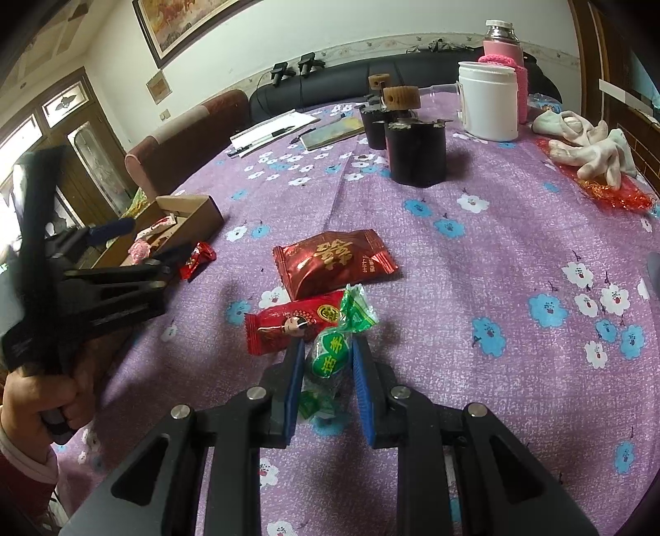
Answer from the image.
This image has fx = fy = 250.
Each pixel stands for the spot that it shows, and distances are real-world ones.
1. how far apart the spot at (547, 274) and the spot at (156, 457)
0.214 metres
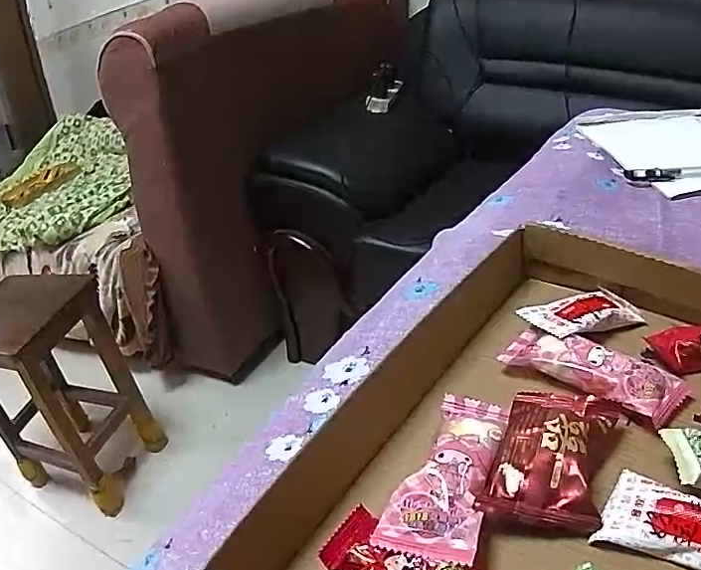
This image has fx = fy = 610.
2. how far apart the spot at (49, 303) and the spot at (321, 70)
0.853 metres
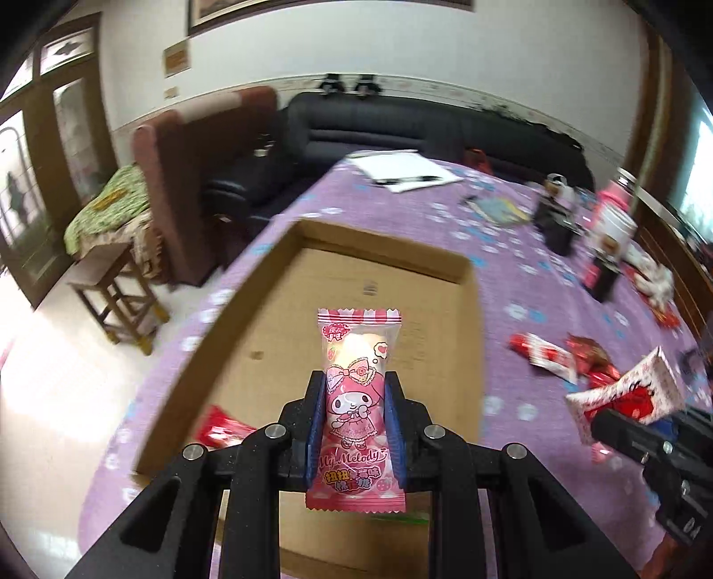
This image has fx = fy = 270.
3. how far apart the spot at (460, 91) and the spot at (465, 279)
1.534 metres
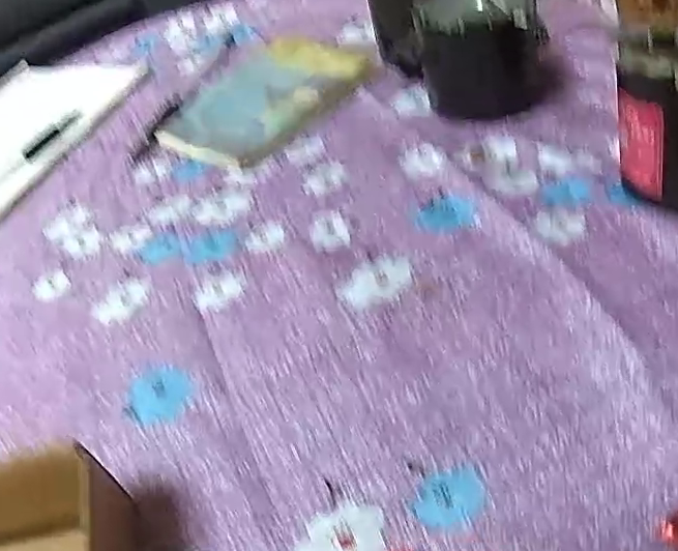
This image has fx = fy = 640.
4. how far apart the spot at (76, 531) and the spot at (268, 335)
0.095 metres
